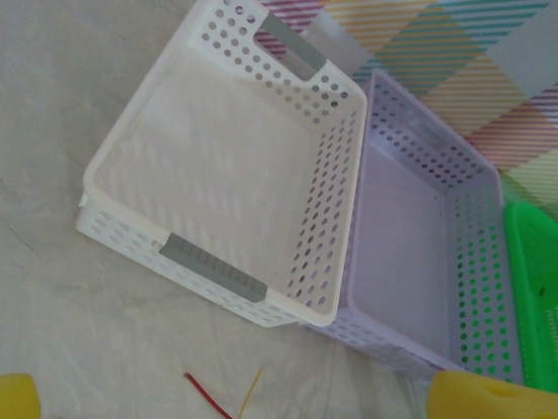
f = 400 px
would the grey strip @ (178,249) travel farther from the camera or closer to it on its way to the white basket @ (220,181)?
Answer: farther
would moving the gripper left put more distance between it and the grey strip @ (178,249)?
Answer: no
To drag the white basket @ (220,181) across to the grey strip @ (178,249), does it go up or down in the image?
Answer: down
